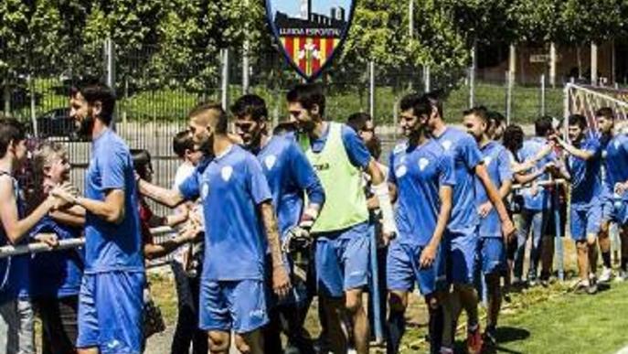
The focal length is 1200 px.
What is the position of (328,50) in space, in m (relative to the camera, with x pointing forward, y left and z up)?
(11.62, -0.14, 1.22)

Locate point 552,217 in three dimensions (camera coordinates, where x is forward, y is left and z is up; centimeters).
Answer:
(1461, -290, -49)

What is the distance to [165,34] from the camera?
44.5m

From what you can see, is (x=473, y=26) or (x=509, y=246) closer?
(x=509, y=246)

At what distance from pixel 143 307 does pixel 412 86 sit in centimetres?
1245

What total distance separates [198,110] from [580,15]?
64015 millimetres

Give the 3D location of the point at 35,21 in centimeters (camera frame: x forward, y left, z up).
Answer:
(3969, 920, 513)

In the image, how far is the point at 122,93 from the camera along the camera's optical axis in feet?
44.4

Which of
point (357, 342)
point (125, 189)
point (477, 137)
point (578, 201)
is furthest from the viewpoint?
point (578, 201)

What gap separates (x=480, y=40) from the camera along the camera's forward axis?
221ft

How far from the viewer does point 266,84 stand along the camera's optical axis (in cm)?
1570

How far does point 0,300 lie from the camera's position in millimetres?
7160

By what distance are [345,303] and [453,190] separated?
1.39 m

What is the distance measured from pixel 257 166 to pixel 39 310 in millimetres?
1697

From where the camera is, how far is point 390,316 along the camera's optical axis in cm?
930

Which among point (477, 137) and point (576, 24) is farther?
point (576, 24)

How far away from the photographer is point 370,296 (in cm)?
1010

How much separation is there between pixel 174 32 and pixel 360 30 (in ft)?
39.6

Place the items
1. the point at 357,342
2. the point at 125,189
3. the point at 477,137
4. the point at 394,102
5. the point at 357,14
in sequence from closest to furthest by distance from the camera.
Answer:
the point at 125,189
the point at 357,342
the point at 477,137
the point at 394,102
the point at 357,14

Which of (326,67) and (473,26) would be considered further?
(473,26)

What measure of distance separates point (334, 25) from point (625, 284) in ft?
16.5

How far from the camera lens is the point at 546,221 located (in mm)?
14492

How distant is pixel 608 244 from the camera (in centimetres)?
1434
